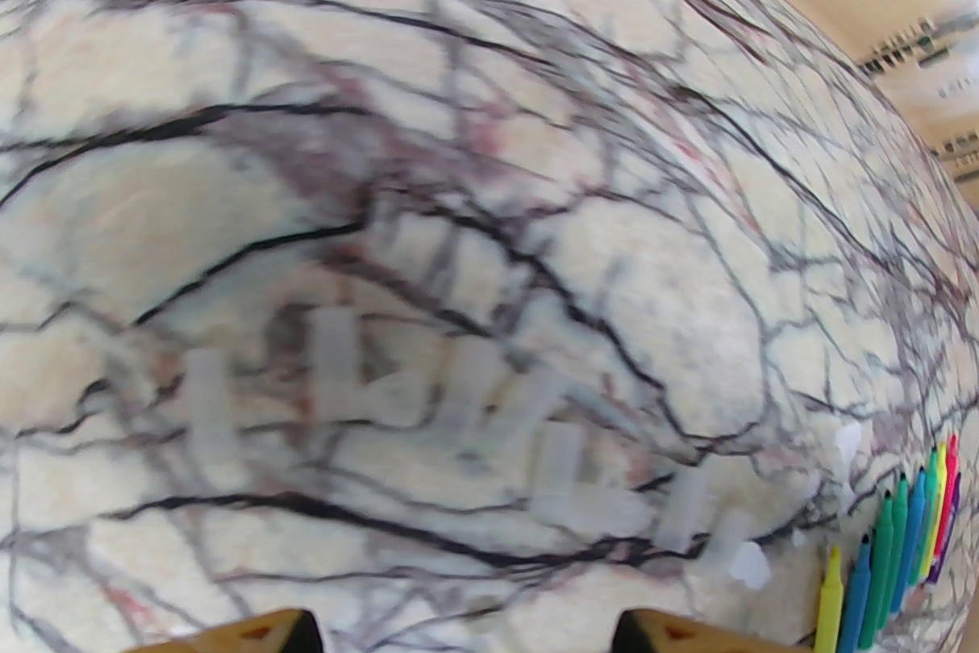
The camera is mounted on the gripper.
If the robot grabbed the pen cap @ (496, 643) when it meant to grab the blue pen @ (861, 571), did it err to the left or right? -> left
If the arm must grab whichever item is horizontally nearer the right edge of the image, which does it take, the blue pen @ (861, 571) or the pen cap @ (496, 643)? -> the blue pen
